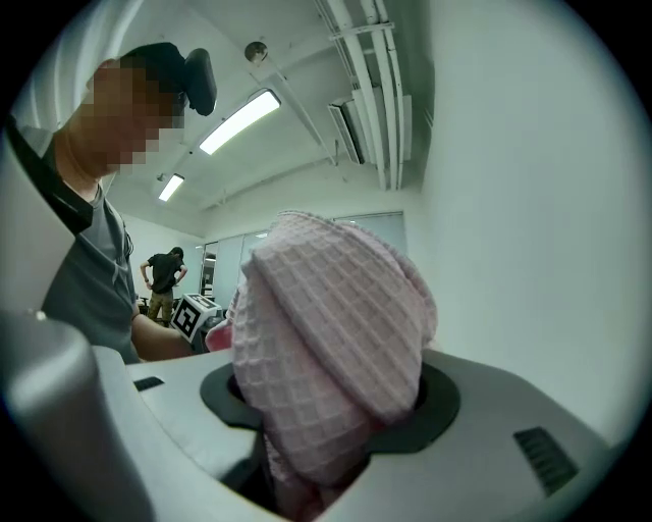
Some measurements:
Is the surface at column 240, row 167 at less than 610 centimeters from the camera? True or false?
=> true
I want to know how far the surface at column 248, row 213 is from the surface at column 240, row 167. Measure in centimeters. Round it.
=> 108 centimeters
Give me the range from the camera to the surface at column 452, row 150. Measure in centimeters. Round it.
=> 77 centimeters
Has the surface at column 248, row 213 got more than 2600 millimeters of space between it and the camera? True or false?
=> true
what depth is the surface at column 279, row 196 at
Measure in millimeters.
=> 3035 millimeters
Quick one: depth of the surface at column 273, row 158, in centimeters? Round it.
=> 251 centimeters
